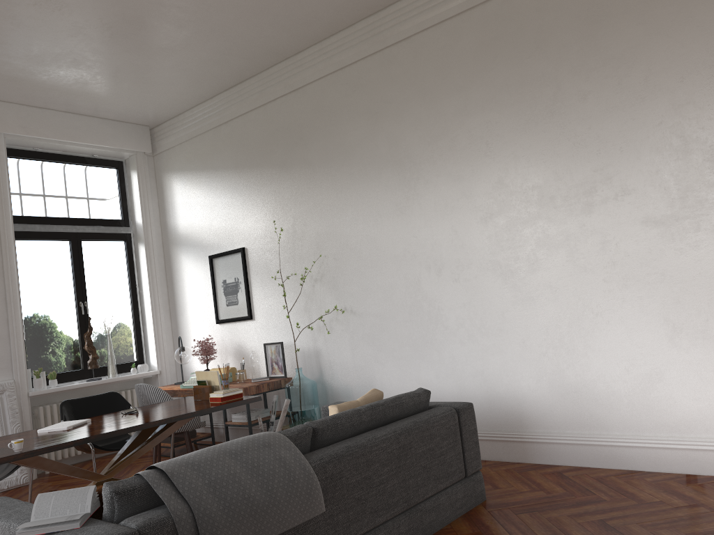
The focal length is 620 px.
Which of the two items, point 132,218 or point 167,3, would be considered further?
point 132,218

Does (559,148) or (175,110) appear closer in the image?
(559,148)

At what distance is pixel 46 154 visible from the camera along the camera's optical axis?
7.23 m

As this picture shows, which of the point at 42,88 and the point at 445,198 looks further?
the point at 42,88

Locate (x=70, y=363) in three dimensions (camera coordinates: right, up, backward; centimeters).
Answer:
(-332, -96, -716)

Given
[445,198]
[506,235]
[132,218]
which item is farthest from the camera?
[132,218]

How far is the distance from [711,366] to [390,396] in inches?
104

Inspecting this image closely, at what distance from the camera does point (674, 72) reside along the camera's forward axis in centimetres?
407

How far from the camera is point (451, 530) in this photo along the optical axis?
3593 millimetres

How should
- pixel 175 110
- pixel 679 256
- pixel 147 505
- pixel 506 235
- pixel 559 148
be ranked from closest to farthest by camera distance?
pixel 147 505, pixel 679 256, pixel 559 148, pixel 506 235, pixel 175 110

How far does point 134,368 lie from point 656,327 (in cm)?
585

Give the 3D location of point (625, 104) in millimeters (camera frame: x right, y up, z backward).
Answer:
(1854, 1219, -4274)

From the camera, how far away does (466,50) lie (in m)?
5.04

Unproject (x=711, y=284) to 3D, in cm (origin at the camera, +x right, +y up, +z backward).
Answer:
(228, -2, -398)

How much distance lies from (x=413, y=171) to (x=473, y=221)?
75cm

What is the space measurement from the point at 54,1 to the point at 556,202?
4.14 m

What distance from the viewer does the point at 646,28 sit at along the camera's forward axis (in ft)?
13.7

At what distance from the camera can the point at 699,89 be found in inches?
157

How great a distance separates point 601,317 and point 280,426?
2.98 meters

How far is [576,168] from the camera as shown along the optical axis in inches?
178

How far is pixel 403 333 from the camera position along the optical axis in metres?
5.57

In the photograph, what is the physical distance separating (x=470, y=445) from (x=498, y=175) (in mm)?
2148

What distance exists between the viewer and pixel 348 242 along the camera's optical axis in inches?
234
